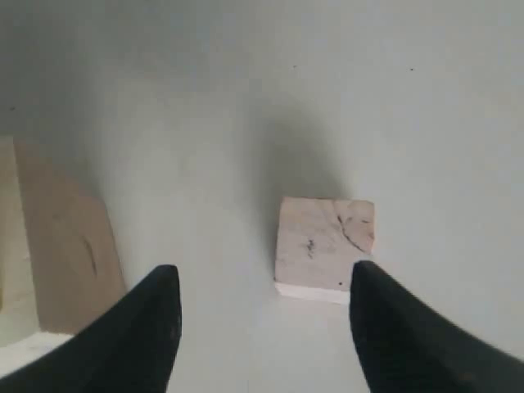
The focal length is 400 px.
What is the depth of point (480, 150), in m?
0.227
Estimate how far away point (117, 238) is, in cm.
22.6
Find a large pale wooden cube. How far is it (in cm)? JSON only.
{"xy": [326, 235], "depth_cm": 17.4}
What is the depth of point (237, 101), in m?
0.254
